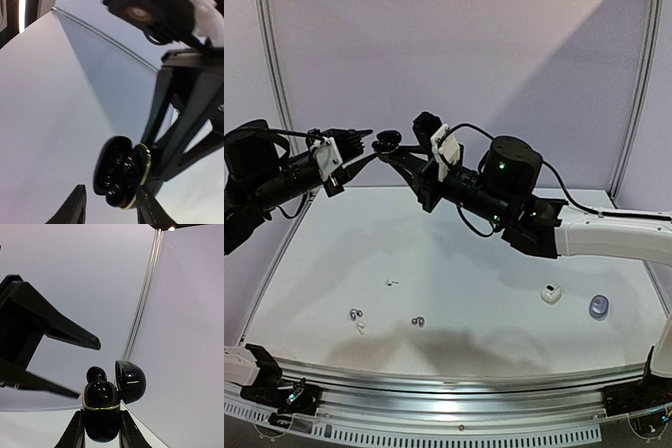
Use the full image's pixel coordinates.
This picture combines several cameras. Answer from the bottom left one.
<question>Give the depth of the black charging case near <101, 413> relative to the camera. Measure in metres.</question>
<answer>0.080 metres</answer>
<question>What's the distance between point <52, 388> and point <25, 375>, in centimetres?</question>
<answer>2.0 centimetres</answer>
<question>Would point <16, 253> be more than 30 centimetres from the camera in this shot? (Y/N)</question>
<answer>Y</answer>
